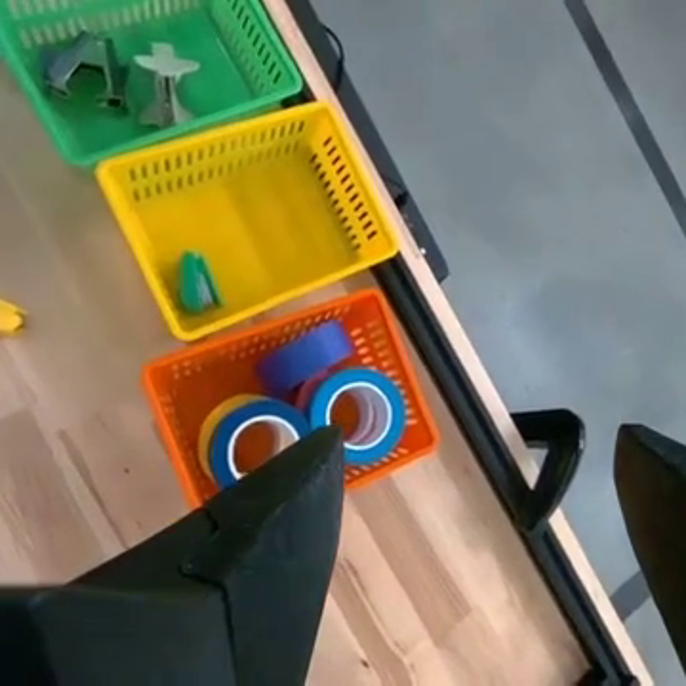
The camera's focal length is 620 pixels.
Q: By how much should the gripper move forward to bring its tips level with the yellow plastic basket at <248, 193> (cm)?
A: Around 34.7 centimeters forward.
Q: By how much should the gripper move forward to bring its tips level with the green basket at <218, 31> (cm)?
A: Around 39.6 centimeters forward.
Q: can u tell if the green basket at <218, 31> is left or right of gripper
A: Left, that's it.
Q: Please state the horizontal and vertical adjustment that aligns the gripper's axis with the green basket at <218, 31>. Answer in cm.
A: Go 16.5 centimeters to the left and 11.1 centimeters up.
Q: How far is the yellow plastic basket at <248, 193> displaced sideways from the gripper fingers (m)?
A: 0.140 meters to the left, more or less.
